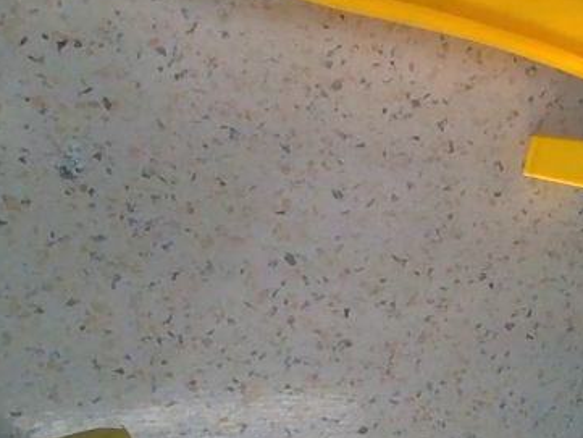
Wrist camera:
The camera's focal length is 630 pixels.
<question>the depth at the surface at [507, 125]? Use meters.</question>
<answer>0.223 m.</answer>
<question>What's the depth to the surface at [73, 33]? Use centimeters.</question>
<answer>17.7 cm.</answer>
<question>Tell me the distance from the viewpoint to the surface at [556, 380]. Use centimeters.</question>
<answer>25.6 cm.</answer>
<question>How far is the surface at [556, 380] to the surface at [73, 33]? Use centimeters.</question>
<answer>22.3 cm.</answer>
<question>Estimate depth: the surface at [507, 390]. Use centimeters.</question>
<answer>24.9 cm.</answer>
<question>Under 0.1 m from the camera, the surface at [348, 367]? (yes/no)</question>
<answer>No.</answer>
